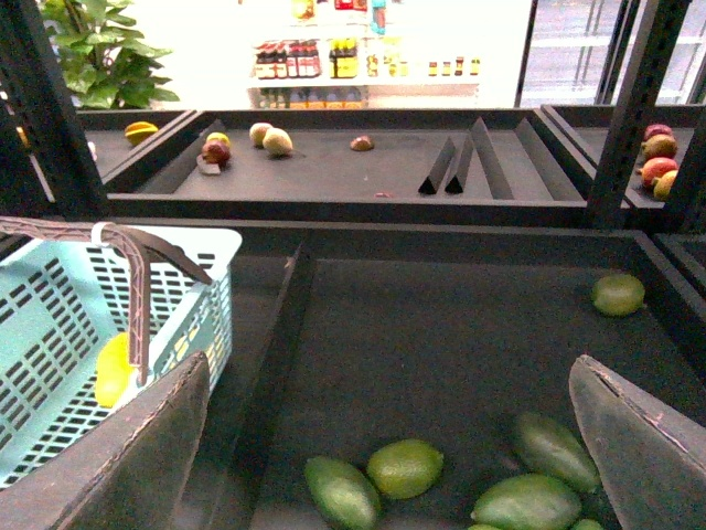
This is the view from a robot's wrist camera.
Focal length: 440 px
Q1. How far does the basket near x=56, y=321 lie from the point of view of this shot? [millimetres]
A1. 606 mm

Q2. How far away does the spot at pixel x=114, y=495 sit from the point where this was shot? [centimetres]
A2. 6.6 cm

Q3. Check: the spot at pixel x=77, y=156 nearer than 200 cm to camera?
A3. Yes

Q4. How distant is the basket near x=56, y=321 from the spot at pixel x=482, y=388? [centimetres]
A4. 59.9 cm

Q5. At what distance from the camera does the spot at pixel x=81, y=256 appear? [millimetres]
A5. 610 mm

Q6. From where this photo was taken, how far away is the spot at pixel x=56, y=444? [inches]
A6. 21.0 in

